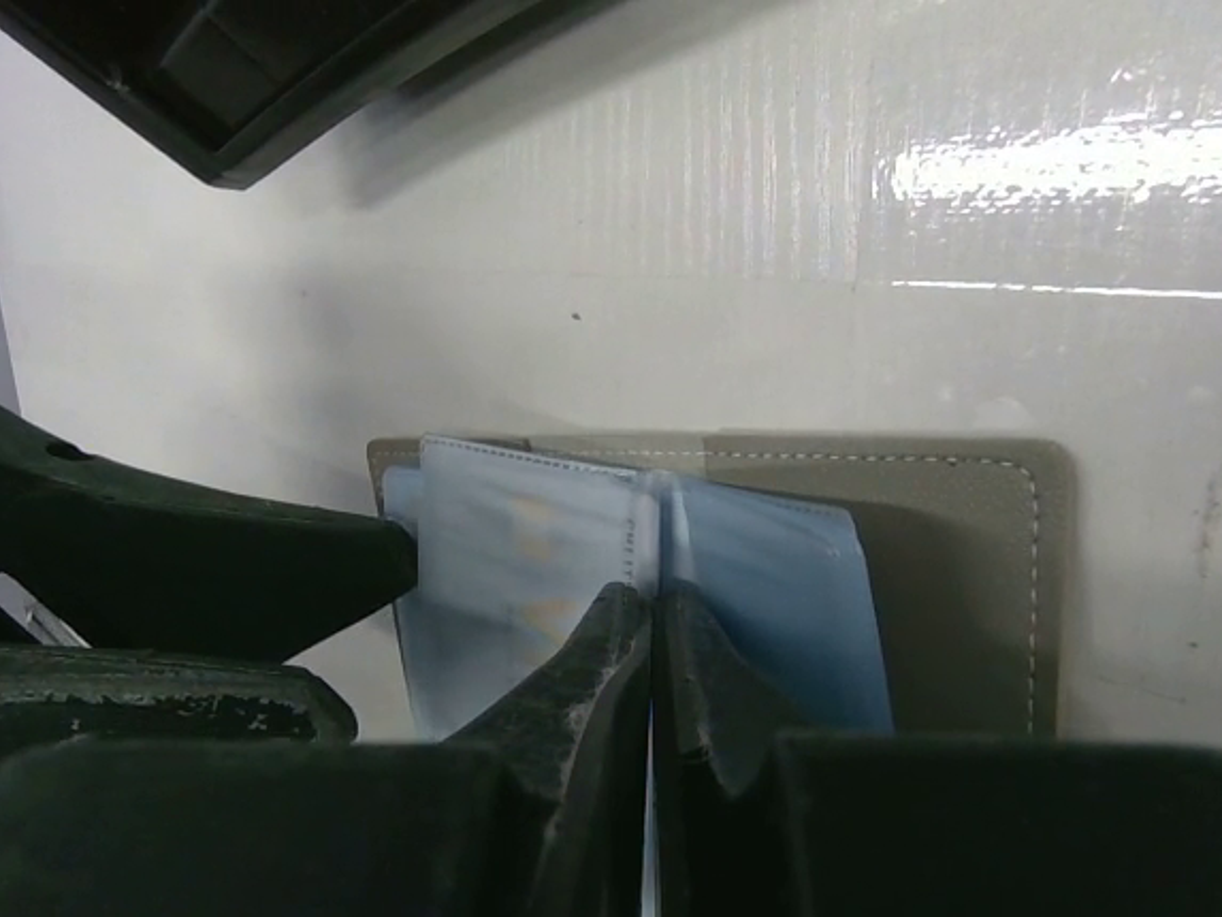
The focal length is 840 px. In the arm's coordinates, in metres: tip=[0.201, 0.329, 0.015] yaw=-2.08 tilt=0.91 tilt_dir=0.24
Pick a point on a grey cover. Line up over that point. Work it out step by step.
Grey cover: at (962, 576)
Spot straight below the gripper: (680, 599)
Gap right in the picture ≈ 0.052 m
Gap up in the picture ≈ 0.016 m
Picture right, in the arm's axes = (cos(yaw), sin(yaw)) = (cos(-2.08), sin(-2.08)) = (-0.487, -0.873)
Picture up, in the arm's axes = (-sin(yaw), cos(yaw)) = (0.873, -0.487)
Move = gap right × picture right + gap up × picture up = 0.052 × (-0.487, -0.873) + 0.016 × (0.873, -0.487) = (-0.011, -0.053) m
Target = tip + move = (0.201, 0.329) + (-0.011, -0.053) = (0.190, 0.276) m
Distance to move = √((-0.011)² + (-0.053)²) = 0.054 m
Already lined up (within 0.02 m)? 0.054 ≥ 0.02, so no
